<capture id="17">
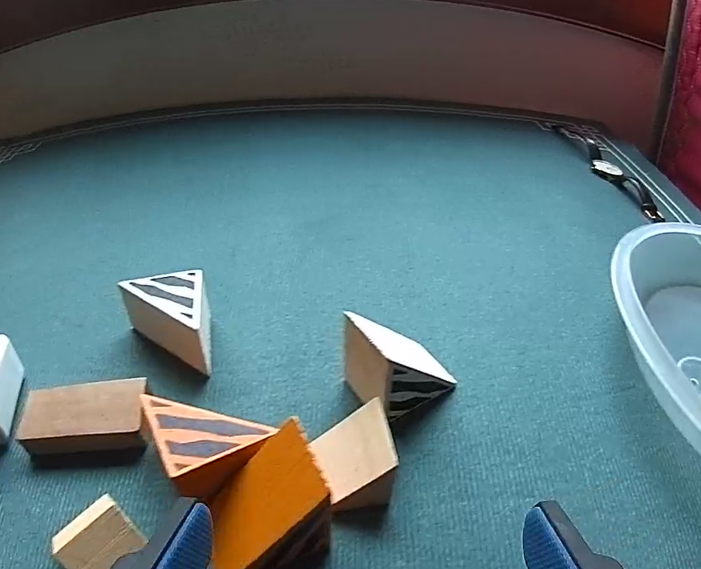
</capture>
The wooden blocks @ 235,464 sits 6.0in from the camera.
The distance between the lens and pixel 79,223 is 12.8in.
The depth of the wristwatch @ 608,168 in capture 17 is 16.4in.
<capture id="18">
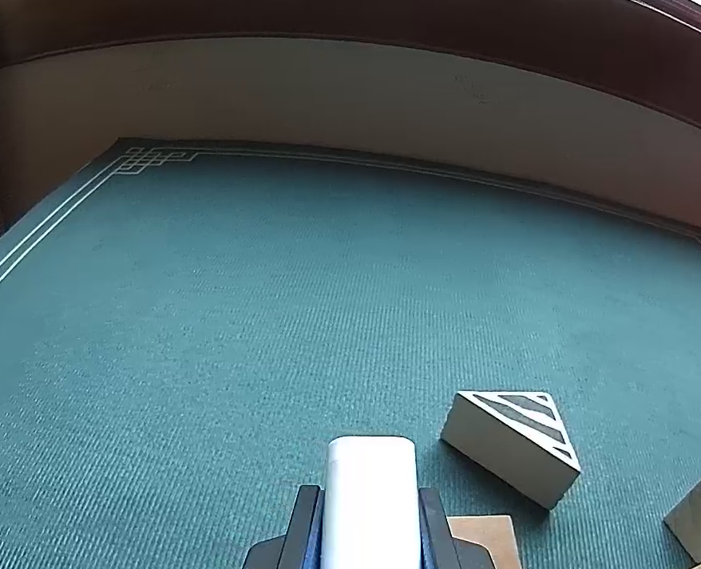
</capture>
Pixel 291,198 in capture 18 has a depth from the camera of 15.7in.
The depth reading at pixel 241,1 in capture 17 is 18.0in.
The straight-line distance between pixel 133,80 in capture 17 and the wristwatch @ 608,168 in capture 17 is 20.0in.
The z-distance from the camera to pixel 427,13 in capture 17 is 18.9in.
